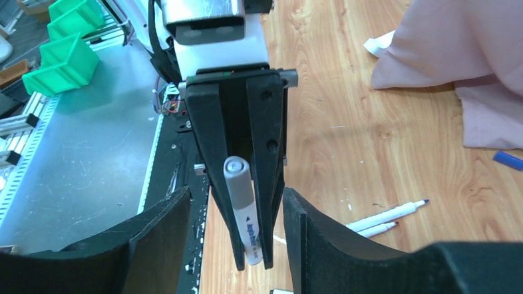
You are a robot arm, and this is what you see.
<question>In the camera's view, would moving the gripper a little to the right bring it sideways nearer to the blue-tipped pen at column 387, row 215?
[A] yes [B] no</question>
<answer>[A]</answer>
<question>Would a block dropped immediately to the image-left of the red-tipped pen at column 375, row 230 crowd the space between the red-tipped pen at column 375, row 230 and the blue cap at column 512, row 160?
[A] yes [B] no</question>
<answer>[B]</answer>
<question>Sorting by position in the frame with the lowest in the image listed first, which of the blue cap at column 512, row 160 or the red-tipped pen at column 375, row 230 comes first?
[A] the red-tipped pen [B] the blue cap</question>
<answer>[A]</answer>
<question>Scanning this photo from top to bottom, which of the blue cap at column 512, row 160 or the blue-tipped pen at column 387, row 215 do you reach last?
[A] the blue-tipped pen [B] the blue cap</question>
<answer>[A]</answer>
<question>If the red-tipped pen at column 375, row 230 stays put and the blue cap at column 512, row 160 is nudged so they touch, which way is the blue cap at column 512, row 160 nudged, left or right, as the camera sees it?
[A] left [B] right</question>
<answer>[A]</answer>
